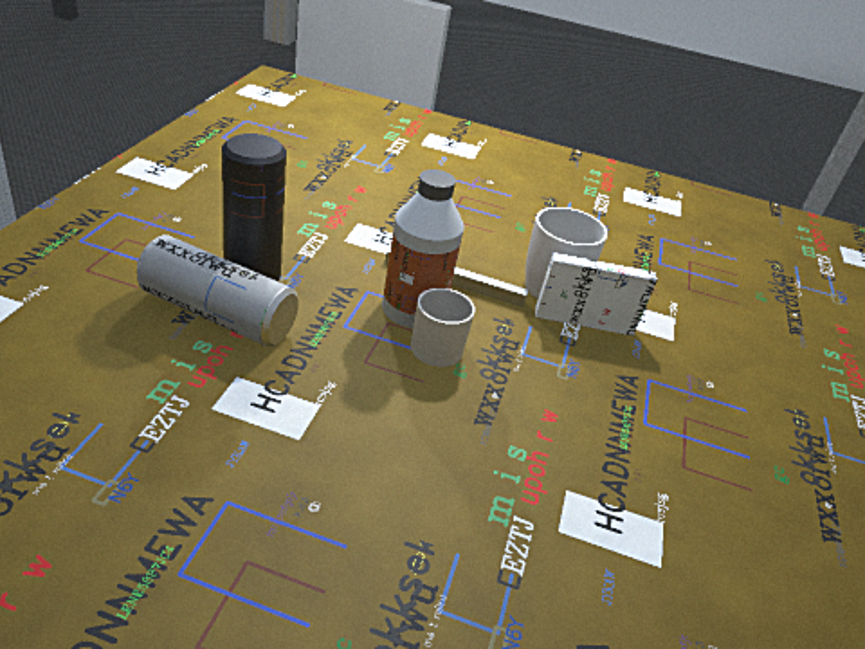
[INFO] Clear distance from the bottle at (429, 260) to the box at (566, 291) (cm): 8.9 cm
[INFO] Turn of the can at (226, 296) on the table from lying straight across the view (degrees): 24°
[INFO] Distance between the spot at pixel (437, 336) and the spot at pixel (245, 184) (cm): 20.1 cm
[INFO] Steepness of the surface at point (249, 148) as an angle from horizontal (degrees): 1°
